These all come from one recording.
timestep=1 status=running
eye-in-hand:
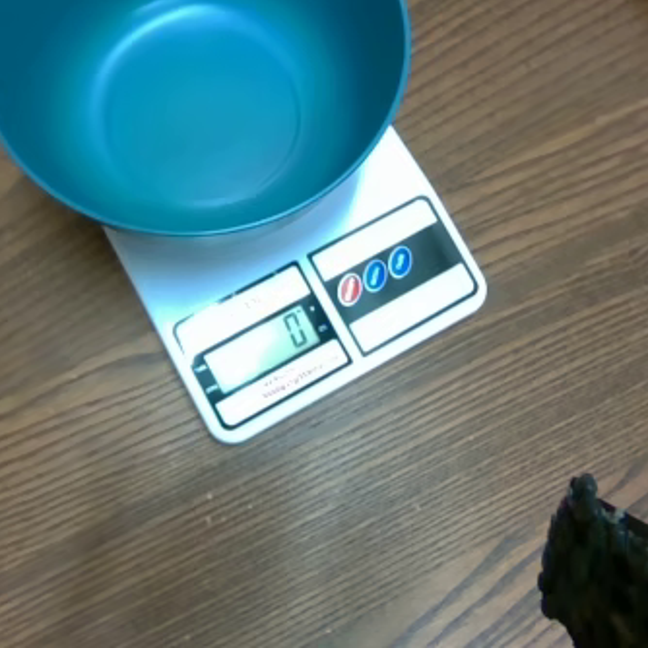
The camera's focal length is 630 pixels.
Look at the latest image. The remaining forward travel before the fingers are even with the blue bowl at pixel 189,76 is 9.9 inches.
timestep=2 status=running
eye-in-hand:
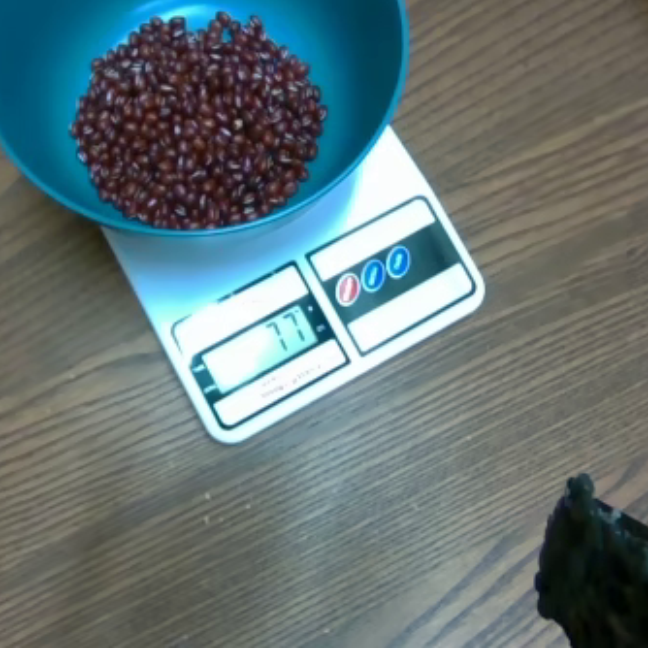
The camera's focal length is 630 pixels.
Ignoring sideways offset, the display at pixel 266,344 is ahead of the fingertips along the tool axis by 7.4 inches.
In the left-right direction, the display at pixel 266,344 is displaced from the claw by 0.2 inches right.
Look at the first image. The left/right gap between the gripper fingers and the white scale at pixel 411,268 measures 2.9 inches right.
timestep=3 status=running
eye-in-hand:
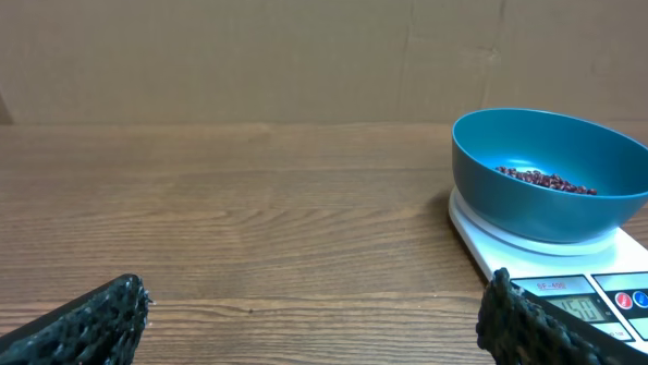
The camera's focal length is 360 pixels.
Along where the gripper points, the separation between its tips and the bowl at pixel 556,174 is 10.3 inches.
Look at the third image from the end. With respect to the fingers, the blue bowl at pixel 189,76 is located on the left.
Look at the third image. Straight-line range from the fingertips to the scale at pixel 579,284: 11.1 inches.
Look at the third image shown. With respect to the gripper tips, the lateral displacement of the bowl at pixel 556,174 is 10.0 inches right.
